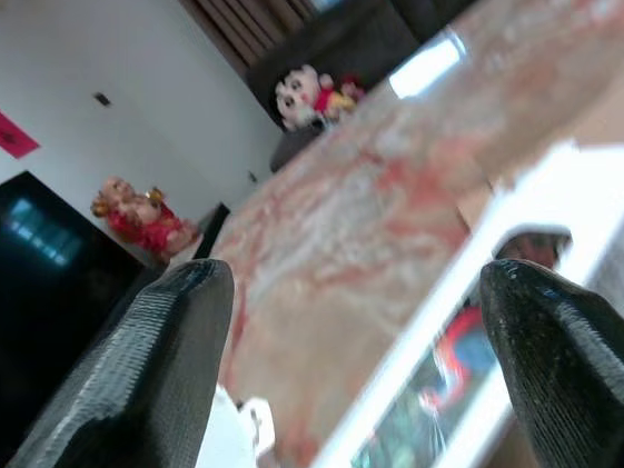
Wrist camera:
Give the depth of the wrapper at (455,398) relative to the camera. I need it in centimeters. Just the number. 17.6
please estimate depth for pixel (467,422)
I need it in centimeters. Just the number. 16.4
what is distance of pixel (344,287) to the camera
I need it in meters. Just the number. 0.388
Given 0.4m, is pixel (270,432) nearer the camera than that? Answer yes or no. yes
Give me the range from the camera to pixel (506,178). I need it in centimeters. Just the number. 31.5
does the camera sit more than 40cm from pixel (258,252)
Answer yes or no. yes
